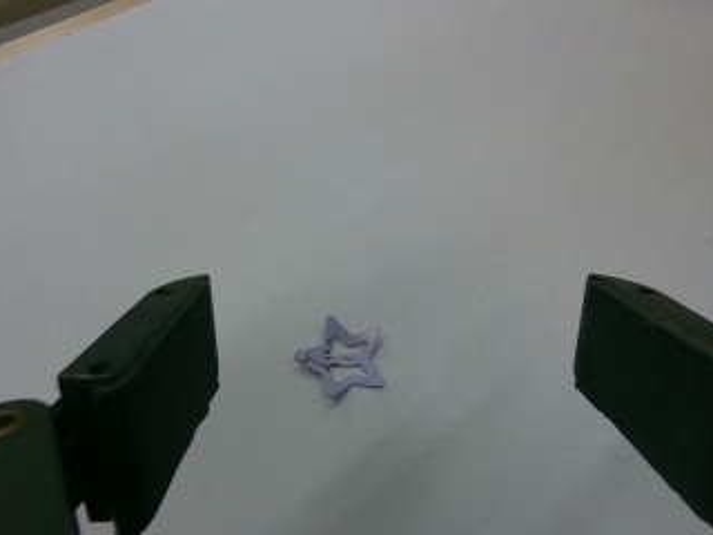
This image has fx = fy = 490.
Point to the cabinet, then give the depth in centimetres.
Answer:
I don't see a cabinet.
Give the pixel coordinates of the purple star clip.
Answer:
(346, 360)
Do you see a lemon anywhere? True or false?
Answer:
false
